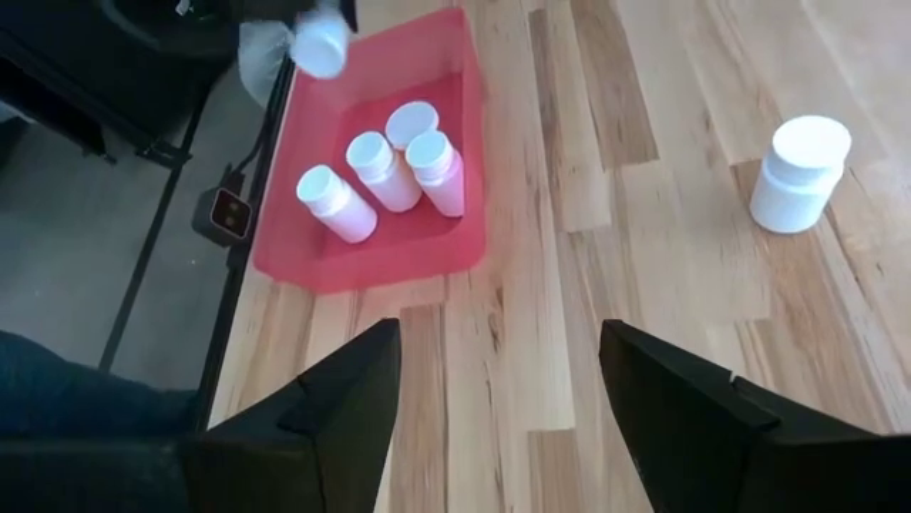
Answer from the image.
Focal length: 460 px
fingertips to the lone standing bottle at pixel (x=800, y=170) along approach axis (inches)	6
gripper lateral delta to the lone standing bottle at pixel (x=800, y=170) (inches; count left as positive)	-7
